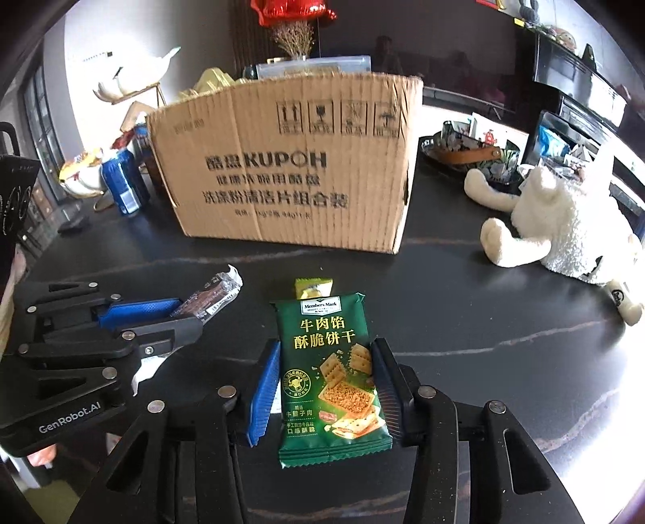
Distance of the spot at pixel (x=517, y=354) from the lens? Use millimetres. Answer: 150
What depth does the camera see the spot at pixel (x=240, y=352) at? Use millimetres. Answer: 168
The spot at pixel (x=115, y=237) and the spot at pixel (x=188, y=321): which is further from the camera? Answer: spot at pixel (x=115, y=237)
